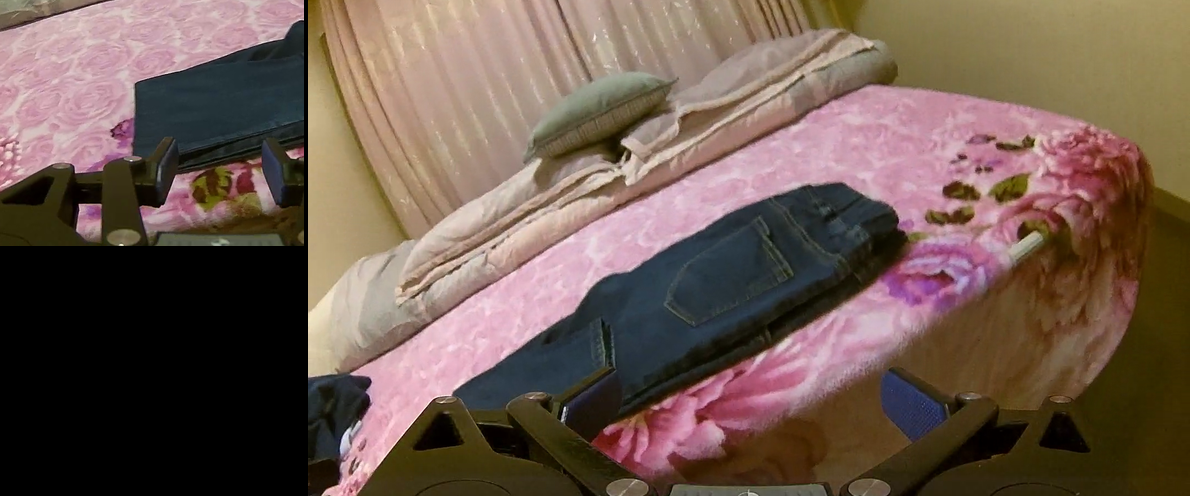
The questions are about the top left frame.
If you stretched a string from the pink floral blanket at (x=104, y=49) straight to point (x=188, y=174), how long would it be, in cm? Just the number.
40.5

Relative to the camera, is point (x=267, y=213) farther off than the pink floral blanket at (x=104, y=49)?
no

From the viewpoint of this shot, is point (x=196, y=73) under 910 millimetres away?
yes

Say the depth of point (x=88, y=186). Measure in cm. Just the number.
9.7

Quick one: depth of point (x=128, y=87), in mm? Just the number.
551

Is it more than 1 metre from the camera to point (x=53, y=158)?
no

